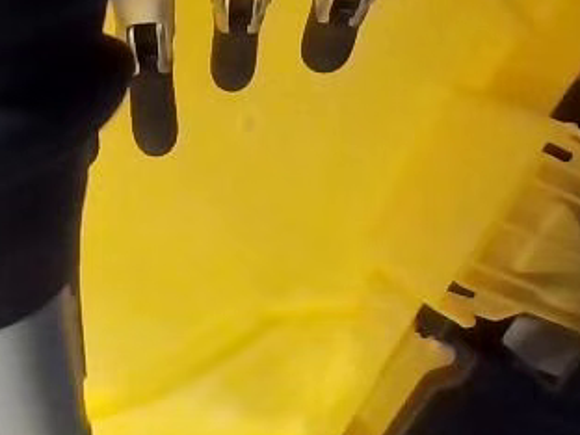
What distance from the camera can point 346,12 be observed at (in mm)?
143

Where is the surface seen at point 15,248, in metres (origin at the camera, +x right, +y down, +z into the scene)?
(-0.028, 0.003, 0.055)

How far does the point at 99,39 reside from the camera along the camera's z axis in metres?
0.056

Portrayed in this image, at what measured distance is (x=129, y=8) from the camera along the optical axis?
12.5 cm

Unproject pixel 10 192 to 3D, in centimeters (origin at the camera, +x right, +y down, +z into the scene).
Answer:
(-2.7, -0.2, 5.1)

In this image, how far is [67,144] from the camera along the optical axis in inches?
2.12

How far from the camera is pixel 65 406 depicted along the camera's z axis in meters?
0.069

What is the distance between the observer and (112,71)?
0.058 m

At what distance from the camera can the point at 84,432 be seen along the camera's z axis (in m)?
0.075

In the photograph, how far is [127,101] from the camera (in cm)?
19.1

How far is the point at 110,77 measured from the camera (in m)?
0.058
